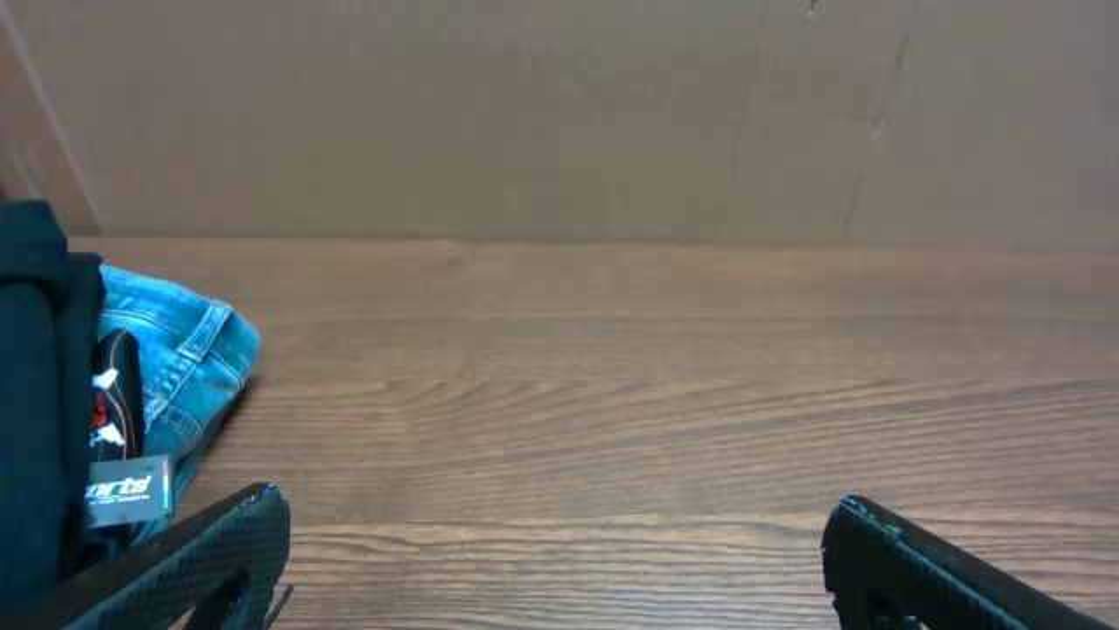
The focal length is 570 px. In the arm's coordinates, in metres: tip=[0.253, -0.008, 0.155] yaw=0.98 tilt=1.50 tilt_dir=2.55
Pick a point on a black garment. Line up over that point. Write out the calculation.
Black garment: pixel (53, 291)
Spot straight below the gripper: below the picture
Offset right in the picture ≈ -0.227 m
Offset up in the picture ≈ 0.157 m
Picture right, in the arm's axes = (cos(yaw), sin(yaw)) = (cos(0.98), sin(0.98)) = (0.557, 0.830)
Picture up, in the arm's axes = (-sin(yaw), cos(yaw)) = (-0.830, 0.557)
Move = offset right × picture right + offset up × picture up = -0.227 × (0.557, 0.830) + 0.157 × (-0.830, 0.557) = (-0.257, -0.101) m
Target = tip + move = (0.253, -0.008) + (-0.257, -0.101) = (-0.004, -0.109) m
Distance to move = √((-0.257)² + (-0.101)²) = 0.276 m
Lined up to begin with (within 0.02 m)? 0.276 ≥ 0.02, so no
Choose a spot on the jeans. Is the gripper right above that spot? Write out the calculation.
Jeans: pixel (200, 342)
Spot straight below the gripper: below the picture
Offset right in the picture ≈ -0.204 m
Offset up in the picture ≈ 0.207 m
Picture right, in the arm's axes = (cos(yaw), sin(yaw)) = (cos(0.98), sin(0.98)) = (0.557, 0.830)
Picture up, in the arm's axes = (-sin(yaw), cos(yaw)) = (-0.830, 0.557)
Move = offset right × picture right + offset up × picture up = -0.204 × (0.557, 0.830) + 0.207 × (-0.830, 0.557) = (-0.285, -0.054) m
Target = tip + move = (0.253, -0.008) + (-0.285, -0.054) = (-0.032, -0.062) m
Distance to move = √((-0.285)² + (-0.054)²) = 0.290 m
Lined up (within 0.02 m)? 0.290 ≥ 0.02, so no
